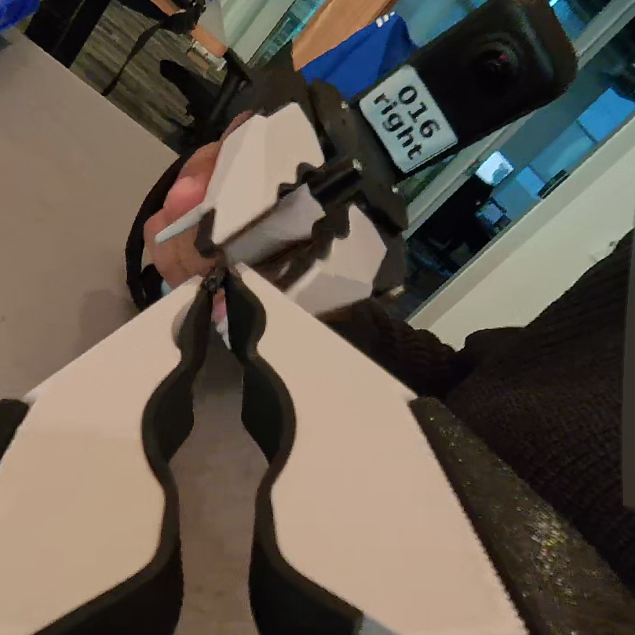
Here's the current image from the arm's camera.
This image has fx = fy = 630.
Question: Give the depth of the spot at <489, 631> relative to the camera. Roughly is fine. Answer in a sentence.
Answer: It's roughly 67 mm from the lens.

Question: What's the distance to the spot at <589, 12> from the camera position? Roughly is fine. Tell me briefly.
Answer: Depth: 5103 mm.

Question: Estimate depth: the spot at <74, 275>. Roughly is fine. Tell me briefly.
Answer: About 301 mm from the camera.

